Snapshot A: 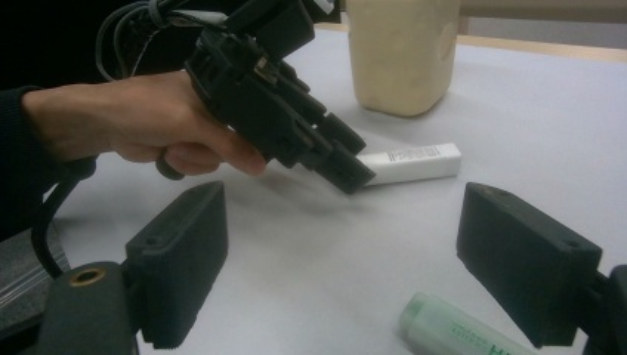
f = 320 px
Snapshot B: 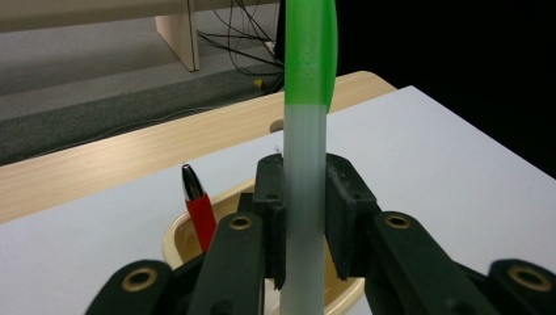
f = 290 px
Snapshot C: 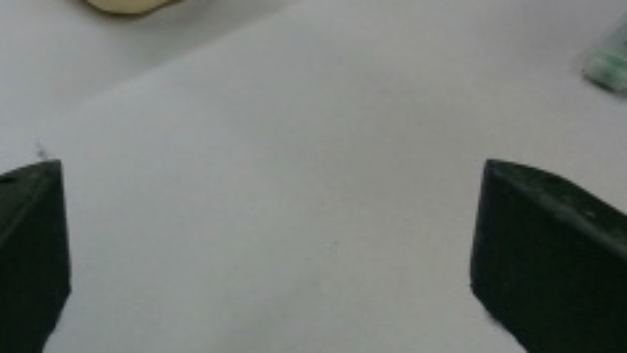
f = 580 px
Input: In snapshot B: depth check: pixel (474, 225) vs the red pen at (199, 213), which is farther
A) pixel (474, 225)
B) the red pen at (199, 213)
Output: A
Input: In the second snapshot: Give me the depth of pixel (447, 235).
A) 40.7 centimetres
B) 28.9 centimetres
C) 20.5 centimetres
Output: B
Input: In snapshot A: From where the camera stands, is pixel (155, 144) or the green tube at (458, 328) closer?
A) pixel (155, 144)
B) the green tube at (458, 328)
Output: B
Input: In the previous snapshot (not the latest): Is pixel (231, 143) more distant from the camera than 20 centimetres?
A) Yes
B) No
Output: A
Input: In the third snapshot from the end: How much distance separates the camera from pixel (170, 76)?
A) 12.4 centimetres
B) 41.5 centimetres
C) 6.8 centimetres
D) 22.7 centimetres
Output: D
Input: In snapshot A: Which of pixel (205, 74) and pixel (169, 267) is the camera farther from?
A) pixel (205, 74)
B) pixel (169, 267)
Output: A
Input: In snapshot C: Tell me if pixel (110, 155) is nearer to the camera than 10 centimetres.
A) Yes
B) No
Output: B
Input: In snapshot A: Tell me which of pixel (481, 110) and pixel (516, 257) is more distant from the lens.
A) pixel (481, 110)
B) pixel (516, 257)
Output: A
